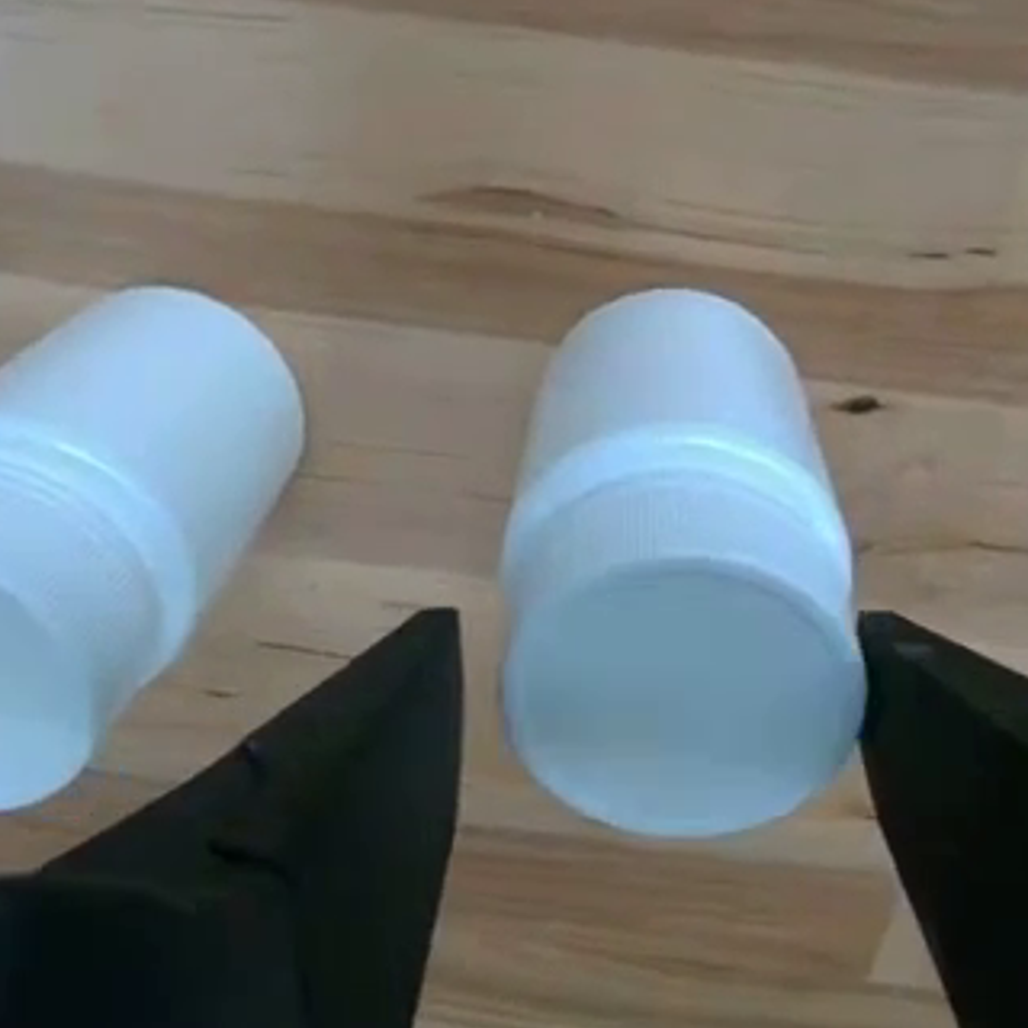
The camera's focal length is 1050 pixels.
Is the white cap at pixel (679, 660) too wide to fit between gripper fingers opened all the way to 2 cm?
a. No
b. Yes
b

In the robot's view, is the white bottle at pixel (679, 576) wider than 7 cm?
a. No
b. Yes
a

Should the white cap at pixel (679, 660) go left or right if it is to be horizontally centred in this photo?
a. left
b. right
a

